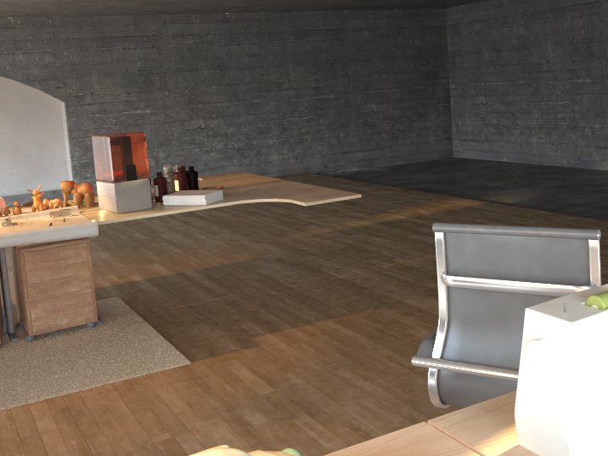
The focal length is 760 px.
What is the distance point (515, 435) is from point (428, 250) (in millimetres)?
4723

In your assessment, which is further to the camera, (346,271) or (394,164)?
(394,164)

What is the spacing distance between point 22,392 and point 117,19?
24.8 feet

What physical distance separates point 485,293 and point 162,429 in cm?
180

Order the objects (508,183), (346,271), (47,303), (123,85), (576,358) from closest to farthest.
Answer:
1. (576,358)
2. (47,303)
3. (346,271)
4. (508,183)
5. (123,85)

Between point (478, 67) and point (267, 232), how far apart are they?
6468 mm

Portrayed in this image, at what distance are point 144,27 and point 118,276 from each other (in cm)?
551

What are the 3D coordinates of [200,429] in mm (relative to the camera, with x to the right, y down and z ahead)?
(-436, 844, 3292)

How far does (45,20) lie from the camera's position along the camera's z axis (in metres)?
9.92

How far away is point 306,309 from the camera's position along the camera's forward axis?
15.8 feet

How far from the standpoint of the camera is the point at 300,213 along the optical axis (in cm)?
828

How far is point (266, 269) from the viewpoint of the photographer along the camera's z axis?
593cm

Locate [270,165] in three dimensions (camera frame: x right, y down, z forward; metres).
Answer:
(-0.52, -0.98, 11.69)

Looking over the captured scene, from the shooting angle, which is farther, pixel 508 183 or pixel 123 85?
pixel 123 85

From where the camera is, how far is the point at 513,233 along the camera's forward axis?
6.39 feet

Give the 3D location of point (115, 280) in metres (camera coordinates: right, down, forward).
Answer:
(-1.46, 0.40, 5.96)

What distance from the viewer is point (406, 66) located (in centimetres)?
1258

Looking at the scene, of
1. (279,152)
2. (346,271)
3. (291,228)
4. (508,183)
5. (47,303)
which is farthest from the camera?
(279,152)

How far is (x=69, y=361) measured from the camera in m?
4.22

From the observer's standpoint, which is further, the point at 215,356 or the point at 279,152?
the point at 279,152

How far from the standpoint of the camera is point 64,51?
1008 centimetres

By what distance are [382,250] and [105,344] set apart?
8.45ft

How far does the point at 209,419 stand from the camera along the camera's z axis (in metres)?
3.37
